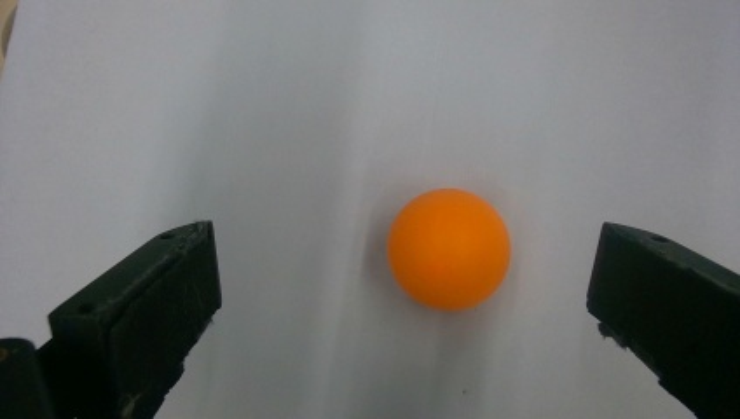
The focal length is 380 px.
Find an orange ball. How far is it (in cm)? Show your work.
Pixel: (449, 250)
Opposite edges: (388, 249), (510, 249)
Size in the image = 510 − 388 = 122 px
True size ≈ 3.9 cm
Distance from the camera = focal length × true size / size in the image = 380 × 3.9 / 122 = 12.1 cm
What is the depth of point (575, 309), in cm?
14.1
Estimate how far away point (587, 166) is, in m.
0.145
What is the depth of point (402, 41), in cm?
16.3
